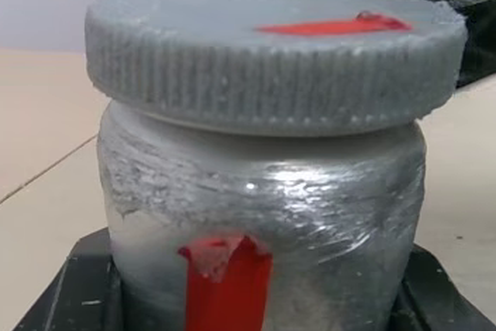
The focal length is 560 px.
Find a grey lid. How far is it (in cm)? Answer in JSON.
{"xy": [275, 48], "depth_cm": 5.3}
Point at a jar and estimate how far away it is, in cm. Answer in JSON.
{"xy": [261, 290], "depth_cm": 6.2}
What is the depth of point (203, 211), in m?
0.060
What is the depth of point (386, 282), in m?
0.067
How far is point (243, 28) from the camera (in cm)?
5.8
